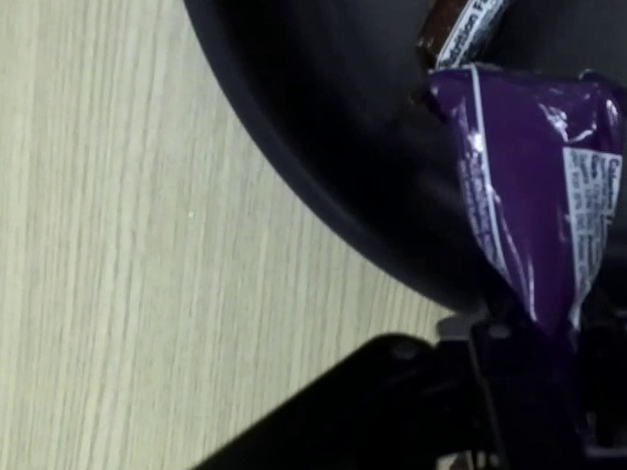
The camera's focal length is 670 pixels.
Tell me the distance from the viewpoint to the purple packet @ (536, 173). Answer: 13.5 centimetres
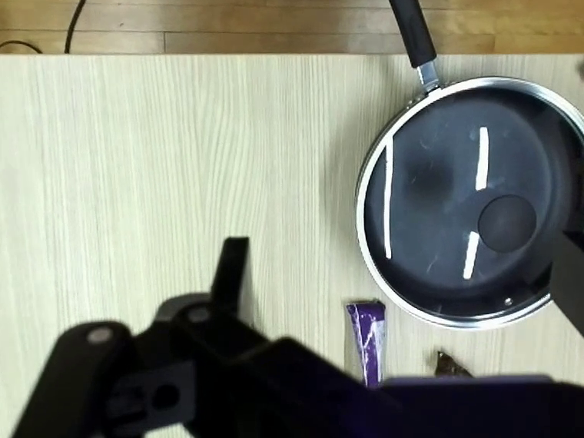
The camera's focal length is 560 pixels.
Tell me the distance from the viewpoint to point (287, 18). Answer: 131.7 centimetres
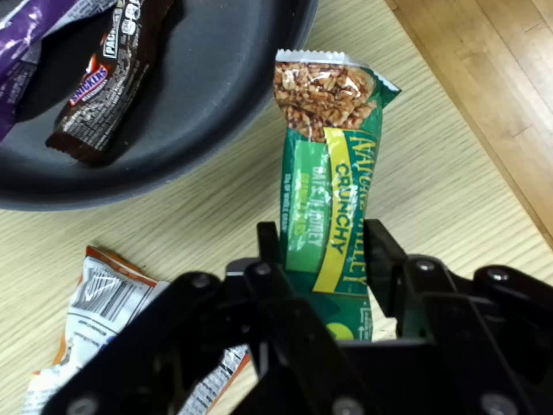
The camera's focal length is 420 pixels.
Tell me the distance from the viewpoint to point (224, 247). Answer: 26.1 centimetres
